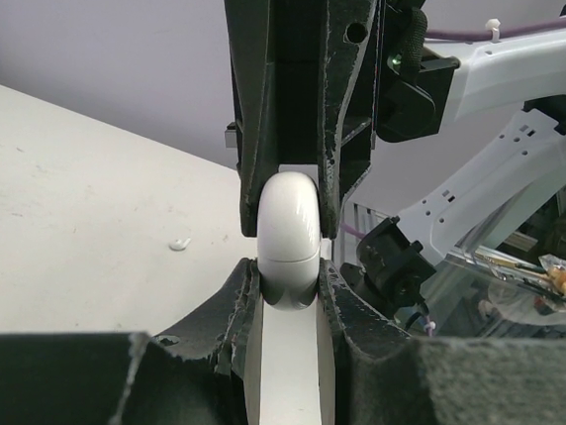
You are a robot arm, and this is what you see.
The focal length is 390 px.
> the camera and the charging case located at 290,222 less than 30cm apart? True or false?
True.
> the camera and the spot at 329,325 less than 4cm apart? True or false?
False.
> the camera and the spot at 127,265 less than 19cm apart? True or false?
False.
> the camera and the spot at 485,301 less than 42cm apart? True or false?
False.
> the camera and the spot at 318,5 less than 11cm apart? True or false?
False.
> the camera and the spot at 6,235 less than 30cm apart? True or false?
False.
